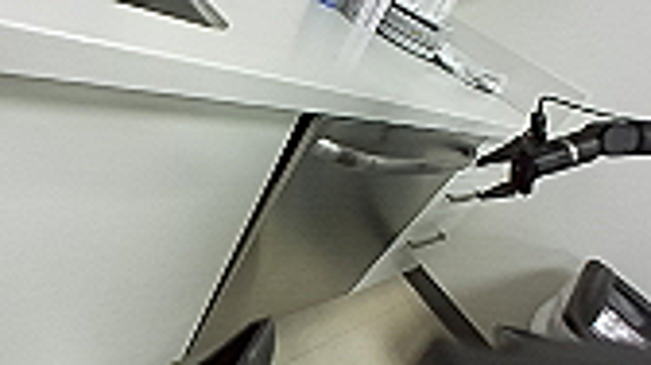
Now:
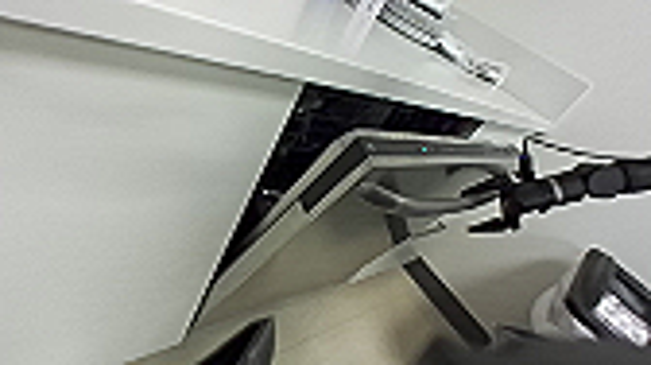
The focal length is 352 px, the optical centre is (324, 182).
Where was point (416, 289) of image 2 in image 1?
[416, 297]
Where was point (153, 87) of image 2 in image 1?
[153, 120]
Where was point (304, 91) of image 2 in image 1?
[300, 121]
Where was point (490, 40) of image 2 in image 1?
[489, 51]
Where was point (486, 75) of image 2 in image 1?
[486, 87]
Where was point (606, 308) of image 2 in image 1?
[604, 324]
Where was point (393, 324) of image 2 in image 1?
[393, 333]
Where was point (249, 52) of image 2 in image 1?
[246, 88]
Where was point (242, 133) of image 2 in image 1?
[240, 159]
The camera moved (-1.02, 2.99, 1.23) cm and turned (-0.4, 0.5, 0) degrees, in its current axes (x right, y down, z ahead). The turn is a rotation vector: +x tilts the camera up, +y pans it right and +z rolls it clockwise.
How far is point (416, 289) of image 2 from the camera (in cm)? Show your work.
Same point in image 1: (416, 297)
Lens distortion: small
Corrected for the turn = (416, 297) rotated by (0.4, -0.5, 0) degrees = (413, 294)
Parallax in y = 294 - 289 = 5 px, too small to triangulate
Estimated depth ≈ 166.7 cm
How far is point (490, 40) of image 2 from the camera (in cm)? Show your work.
Same point in image 1: (489, 51)
Lens distortion: small
Corrected for the turn = (489, 51) rotated by (0.4, -0.5, 0) degrees = (486, 49)
Parallax in y = 49 - 40 = 9 px, too small to triangulate
Estimated depth ≈ 136.6 cm
